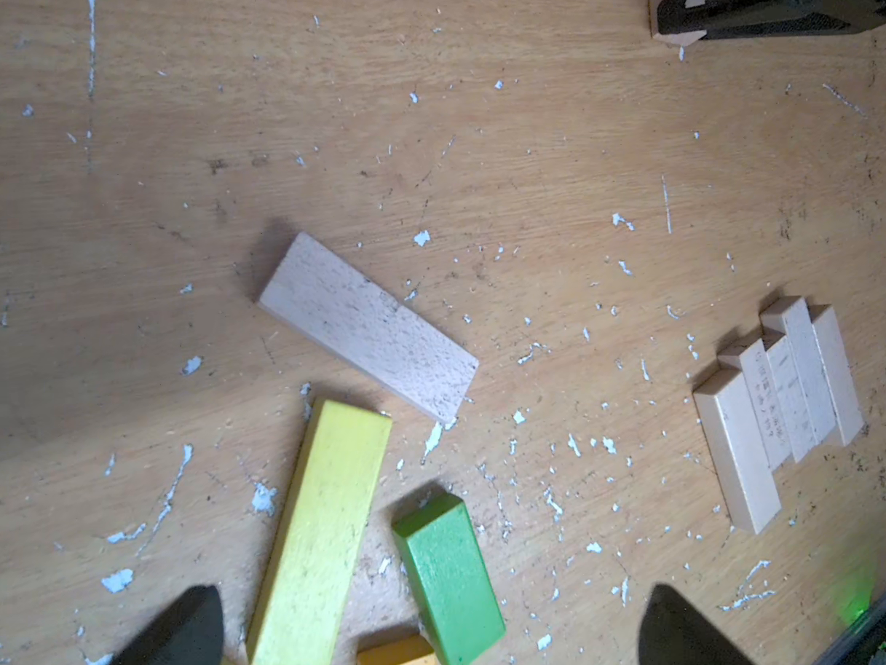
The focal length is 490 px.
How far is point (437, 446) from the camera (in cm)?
21.7
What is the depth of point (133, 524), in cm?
16.5
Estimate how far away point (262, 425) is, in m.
0.184
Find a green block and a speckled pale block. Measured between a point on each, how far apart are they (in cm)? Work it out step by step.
Green block: at (448, 580), depth ≈ 20.1 cm
Speckled pale block: at (370, 327), depth ≈ 18.9 cm
Difference in the image plane ≈ 10.1 cm
Depth difference = 20.1 - 18.9 = 1.2 cm
Straight-line distance = √(difference in the image plane² + depth difference²) = √(10.1² + 1.2²) = 10.2 cm
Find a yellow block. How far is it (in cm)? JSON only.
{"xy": [322, 535], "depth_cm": 17.9}
